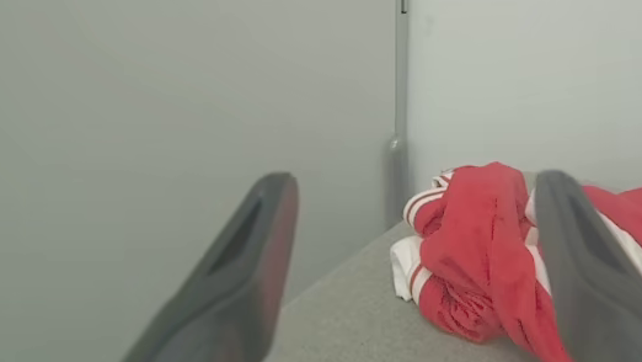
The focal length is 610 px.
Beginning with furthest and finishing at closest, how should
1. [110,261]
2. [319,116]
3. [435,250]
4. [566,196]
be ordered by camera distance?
[319,116]
[110,261]
[435,250]
[566,196]

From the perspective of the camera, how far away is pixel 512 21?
755 millimetres

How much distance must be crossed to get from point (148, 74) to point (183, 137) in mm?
76

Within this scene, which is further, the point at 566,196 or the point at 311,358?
the point at 311,358

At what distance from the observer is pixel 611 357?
0.07m

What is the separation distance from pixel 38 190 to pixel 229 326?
0.50 m

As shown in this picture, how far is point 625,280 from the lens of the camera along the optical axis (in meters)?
0.07

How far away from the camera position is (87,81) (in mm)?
541

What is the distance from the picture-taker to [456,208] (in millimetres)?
360

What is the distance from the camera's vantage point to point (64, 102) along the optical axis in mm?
530

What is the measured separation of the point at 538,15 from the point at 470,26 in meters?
0.10

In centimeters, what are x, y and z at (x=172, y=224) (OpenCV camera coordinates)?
(-14.7, 4.3, 65.1)

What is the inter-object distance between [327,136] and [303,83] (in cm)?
9.1

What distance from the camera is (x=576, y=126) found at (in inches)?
29.26

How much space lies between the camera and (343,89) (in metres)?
0.80

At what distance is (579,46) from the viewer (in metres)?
0.70

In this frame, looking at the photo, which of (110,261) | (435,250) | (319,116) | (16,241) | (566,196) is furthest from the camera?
(319,116)

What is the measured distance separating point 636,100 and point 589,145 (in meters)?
0.09

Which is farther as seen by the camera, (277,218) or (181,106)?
(181,106)

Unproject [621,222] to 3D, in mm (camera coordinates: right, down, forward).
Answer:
(190, 27, 358)

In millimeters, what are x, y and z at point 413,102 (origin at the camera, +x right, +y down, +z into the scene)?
(144, -123, 926)

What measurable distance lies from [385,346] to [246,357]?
28.8cm
